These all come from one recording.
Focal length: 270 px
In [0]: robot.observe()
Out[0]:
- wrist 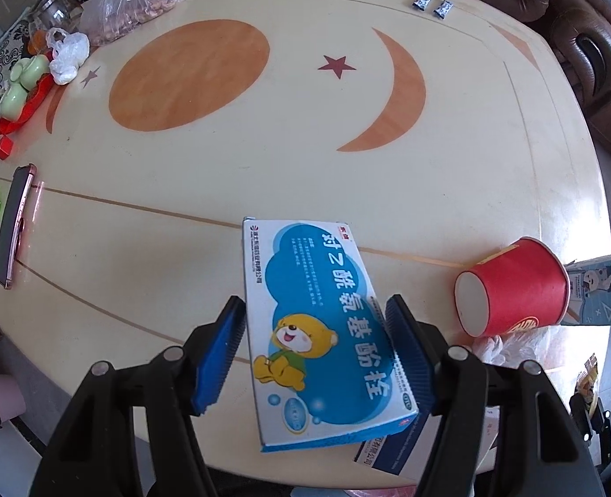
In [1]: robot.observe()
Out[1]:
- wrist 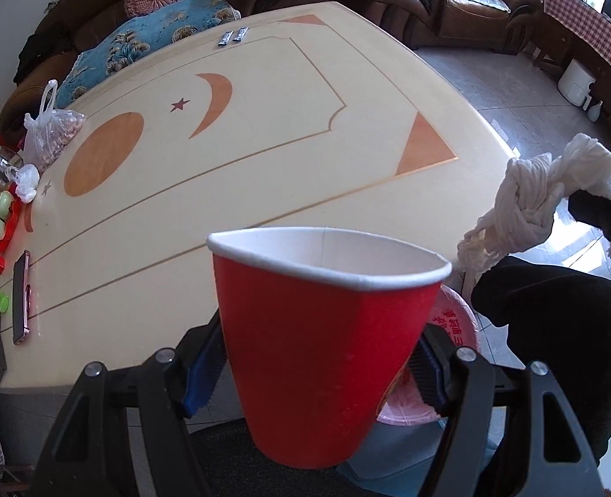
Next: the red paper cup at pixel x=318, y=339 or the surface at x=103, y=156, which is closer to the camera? the red paper cup at pixel x=318, y=339
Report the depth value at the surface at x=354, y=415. I'd say 7.2 centimetres.
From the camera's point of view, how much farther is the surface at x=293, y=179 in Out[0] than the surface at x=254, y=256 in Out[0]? Around 8.6 centimetres deeper.
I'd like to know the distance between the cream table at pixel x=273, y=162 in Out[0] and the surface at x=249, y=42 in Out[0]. I'd say 17.3 centimetres.
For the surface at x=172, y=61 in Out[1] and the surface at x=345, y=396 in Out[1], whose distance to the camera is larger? The surface at x=172, y=61 in Out[1] is the more distant one.
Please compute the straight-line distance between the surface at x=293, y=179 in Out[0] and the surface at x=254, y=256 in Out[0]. Around 10.5 centimetres.
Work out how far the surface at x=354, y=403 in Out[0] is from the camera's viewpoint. Close to 8.7 centimetres.
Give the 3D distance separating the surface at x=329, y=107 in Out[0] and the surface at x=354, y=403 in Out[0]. Best guess: 23.2 centimetres.
